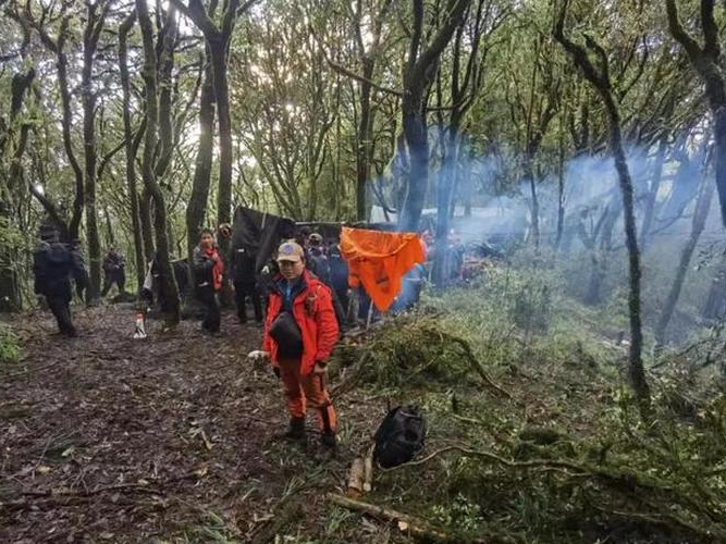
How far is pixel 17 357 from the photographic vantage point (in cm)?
689

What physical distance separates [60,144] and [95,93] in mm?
7879

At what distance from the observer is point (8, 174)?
11591 mm

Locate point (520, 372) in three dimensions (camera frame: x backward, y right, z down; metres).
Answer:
(-7.92, 2.48, 1.58)

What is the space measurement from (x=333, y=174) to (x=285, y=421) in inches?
729

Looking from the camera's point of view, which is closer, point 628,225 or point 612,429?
point 612,429

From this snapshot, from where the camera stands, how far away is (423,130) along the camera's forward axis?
10654 mm

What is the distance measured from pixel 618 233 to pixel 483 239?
621 cm

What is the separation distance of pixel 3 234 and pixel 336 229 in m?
6.60

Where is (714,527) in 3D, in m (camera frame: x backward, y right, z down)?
(-3.24, 2.25, 1.63)

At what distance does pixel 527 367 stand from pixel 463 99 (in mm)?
8958

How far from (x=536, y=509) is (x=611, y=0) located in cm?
1188

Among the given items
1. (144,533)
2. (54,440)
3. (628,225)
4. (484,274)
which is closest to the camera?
(144,533)

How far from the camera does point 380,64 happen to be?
16.0 meters

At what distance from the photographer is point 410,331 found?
721cm

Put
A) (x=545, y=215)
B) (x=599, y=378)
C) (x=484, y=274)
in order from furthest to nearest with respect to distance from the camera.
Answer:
1. (x=545, y=215)
2. (x=484, y=274)
3. (x=599, y=378)

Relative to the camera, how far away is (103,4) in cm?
1206

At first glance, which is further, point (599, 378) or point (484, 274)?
point (484, 274)

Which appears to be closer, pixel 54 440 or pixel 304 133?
pixel 54 440

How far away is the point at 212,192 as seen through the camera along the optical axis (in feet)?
101

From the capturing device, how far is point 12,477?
415 cm

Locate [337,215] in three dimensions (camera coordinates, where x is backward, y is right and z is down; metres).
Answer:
(-22.40, -1.12, -2.50)

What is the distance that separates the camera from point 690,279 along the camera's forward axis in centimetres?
2361
